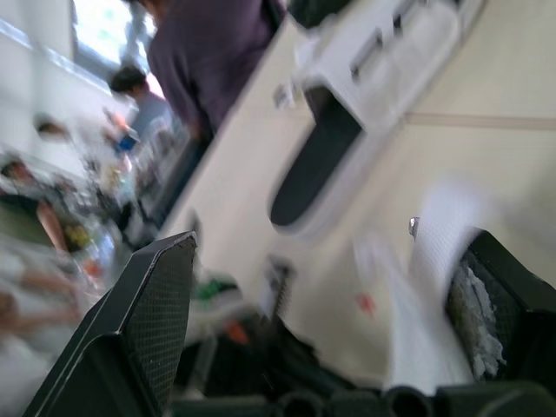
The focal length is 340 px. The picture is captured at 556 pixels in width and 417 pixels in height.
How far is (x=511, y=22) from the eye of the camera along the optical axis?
21.2 cm

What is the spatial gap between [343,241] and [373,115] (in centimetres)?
9.1

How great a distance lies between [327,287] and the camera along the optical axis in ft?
0.765

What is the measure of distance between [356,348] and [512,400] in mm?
150

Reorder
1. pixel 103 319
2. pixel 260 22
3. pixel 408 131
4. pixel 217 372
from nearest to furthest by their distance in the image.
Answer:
pixel 103 319
pixel 217 372
pixel 408 131
pixel 260 22

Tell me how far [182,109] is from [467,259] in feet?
3.542

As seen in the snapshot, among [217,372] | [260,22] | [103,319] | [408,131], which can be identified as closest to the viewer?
[103,319]

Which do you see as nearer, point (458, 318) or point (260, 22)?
point (458, 318)

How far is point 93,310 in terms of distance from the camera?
64 mm

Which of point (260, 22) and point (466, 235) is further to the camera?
point (260, 22)

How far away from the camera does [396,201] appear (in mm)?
220

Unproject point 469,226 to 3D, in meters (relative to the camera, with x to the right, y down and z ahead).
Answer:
(0.045, 0.004, 0.079)

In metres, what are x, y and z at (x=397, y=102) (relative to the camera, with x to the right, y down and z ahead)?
(0.082, -0.074, 0.233)

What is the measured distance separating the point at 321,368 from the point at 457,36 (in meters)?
0.228

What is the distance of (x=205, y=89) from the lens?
0.992m

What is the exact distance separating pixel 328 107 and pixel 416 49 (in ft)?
0.304

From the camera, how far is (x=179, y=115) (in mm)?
1070

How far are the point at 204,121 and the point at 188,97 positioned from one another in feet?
0.290

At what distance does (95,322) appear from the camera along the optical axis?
62 millimetres

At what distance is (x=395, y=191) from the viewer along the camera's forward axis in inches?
8.84

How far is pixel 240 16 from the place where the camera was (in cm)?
92.8

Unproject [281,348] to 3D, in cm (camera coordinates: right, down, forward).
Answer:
(0.1, 7.3, 17.6)
